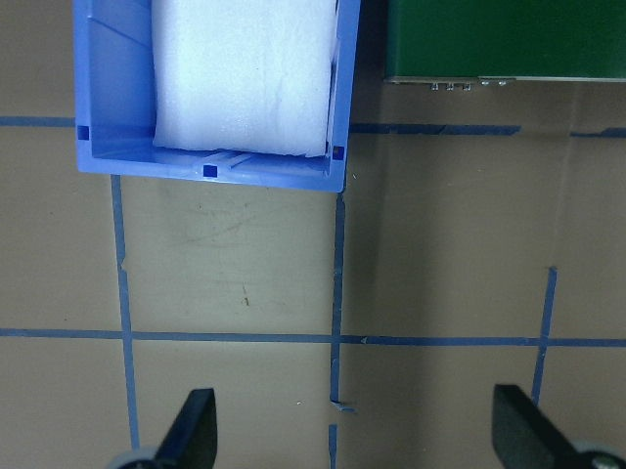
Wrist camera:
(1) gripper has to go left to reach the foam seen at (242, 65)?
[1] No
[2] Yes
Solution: [2] Yes
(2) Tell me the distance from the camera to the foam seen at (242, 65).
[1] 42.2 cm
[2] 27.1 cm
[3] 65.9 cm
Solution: [1] 42.2 cm
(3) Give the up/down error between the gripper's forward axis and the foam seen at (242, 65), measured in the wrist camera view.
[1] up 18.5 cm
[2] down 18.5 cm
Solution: [1] up 18.5 cm
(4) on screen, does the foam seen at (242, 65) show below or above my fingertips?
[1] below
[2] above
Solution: [2] above
